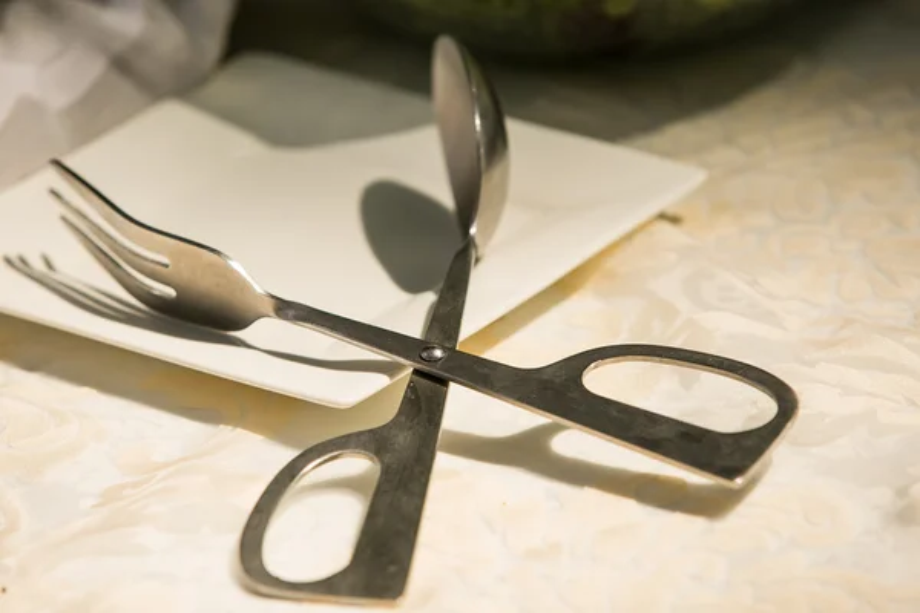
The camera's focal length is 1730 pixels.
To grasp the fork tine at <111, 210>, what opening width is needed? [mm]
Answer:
Something like 6 mm.
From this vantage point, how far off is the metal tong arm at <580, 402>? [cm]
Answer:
Roughly 47.4 cm from the viewpoint.
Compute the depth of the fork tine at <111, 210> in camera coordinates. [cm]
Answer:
Maybe 53.9 cm.
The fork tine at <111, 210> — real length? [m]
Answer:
Roughly 0.044 m at its longest.
